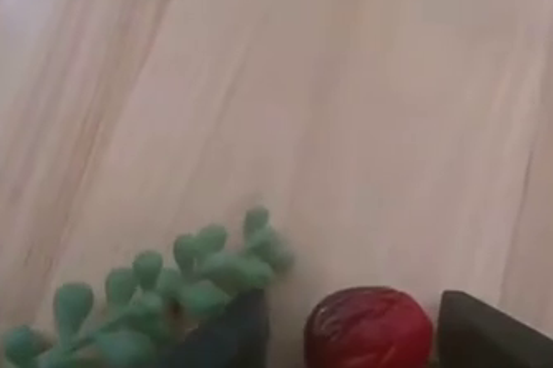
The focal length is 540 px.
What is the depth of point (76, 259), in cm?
11.3
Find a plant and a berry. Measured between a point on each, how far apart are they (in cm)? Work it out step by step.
Plant: pixel (106, 317), depth ≈ 10.6 cm
Berry: pixel (368, 342), depth ≈ 9.1 cm
Gap in the image plane ≈ 5.0 cm
Depth gap = 10.6 − 9.1 = 1.5 cm
Straight-line distance = √(gap in the image plane² + depth gap²) = √(5.0² + 1.5²) = 5.2 cm
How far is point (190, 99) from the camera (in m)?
0.122
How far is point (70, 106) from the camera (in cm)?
12.4
